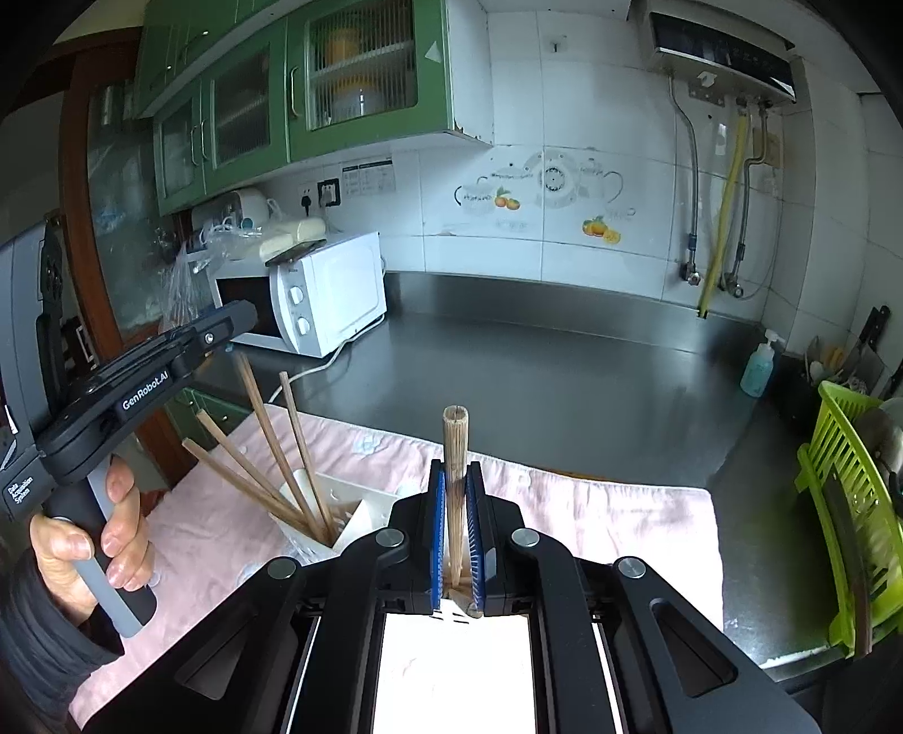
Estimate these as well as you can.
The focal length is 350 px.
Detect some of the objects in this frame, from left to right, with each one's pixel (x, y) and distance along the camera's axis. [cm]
green cabinet: [182, 410]; 90.1 cm
clear plastic bag: [184, 300]; 90.0 cm
pink cloth: [204, 533]; 36.4 cm
white microwave: [310, 304]; 69.8 cm
white plastic container: [358, 510]; 27.5 cm

